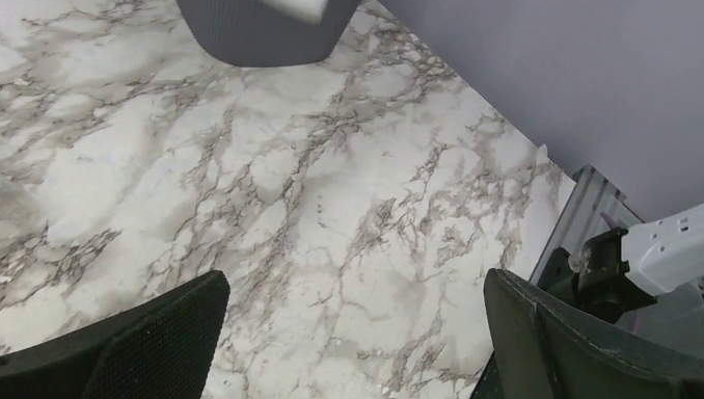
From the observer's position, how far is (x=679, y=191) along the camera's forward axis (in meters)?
0.697

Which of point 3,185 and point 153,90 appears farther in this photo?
point 153,90

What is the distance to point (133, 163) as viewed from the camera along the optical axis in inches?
18.38

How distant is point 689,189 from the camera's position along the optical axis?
0.687 metres

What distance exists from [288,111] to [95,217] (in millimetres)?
251

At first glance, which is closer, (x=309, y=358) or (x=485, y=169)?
(x=309, y=358)

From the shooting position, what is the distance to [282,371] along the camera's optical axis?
1.374 feet

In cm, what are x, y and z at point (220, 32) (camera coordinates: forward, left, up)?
(53.6, 15.0, 19.1)

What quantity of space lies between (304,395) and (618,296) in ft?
1.113

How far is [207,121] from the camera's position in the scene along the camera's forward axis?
52.4 centimetres

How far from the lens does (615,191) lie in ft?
2.483

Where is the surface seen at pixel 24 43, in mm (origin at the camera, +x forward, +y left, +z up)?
(488, 336, 160)

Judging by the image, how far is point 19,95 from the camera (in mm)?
458

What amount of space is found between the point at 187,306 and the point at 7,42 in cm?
50.9

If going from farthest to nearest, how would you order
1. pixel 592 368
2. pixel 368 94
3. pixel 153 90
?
pixel 368 94
pixel 153 90
pixel 592 368

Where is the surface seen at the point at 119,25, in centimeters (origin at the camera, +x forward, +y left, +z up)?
(54.5, 26.8, 20.1)

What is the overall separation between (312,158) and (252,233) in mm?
128

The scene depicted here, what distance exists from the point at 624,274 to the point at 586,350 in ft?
1.423

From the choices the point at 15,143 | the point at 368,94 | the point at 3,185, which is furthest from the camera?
the point at 368,94

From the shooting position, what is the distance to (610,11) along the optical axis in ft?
2.012

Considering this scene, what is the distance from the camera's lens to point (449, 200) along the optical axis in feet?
1.988

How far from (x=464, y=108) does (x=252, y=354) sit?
49.7cm

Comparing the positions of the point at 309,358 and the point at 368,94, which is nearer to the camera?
the point at 309,358
